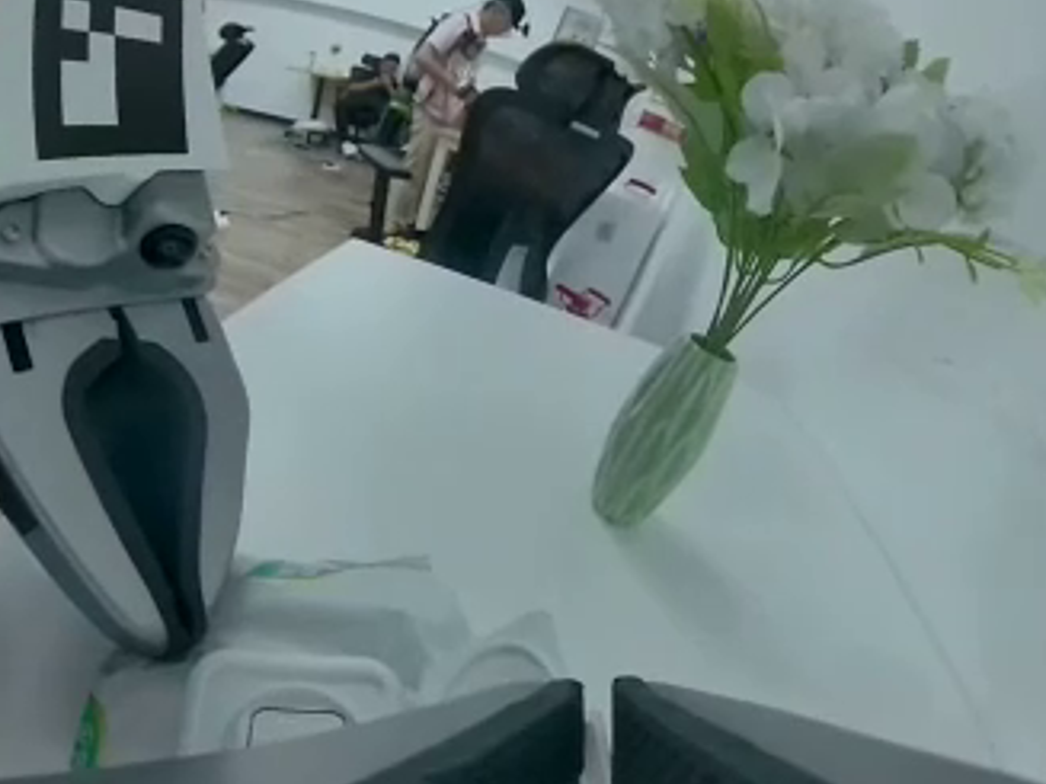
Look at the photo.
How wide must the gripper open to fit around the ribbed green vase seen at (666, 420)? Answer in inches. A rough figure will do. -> 2 inches.
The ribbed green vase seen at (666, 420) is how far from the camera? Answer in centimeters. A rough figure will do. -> 27 centimeters.
